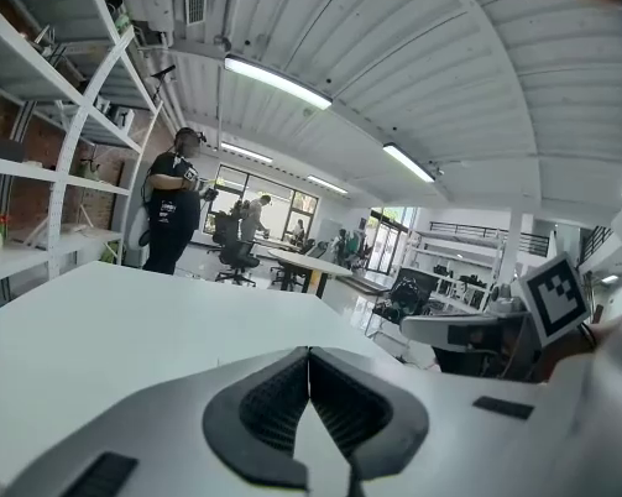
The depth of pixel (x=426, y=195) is 4072 mm.
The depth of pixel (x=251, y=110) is 2744 mm.
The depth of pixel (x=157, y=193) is 1089 mm.
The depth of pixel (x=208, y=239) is 4957 mm.
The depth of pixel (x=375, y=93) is 1863 mm.
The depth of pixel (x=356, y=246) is 4726 mm.
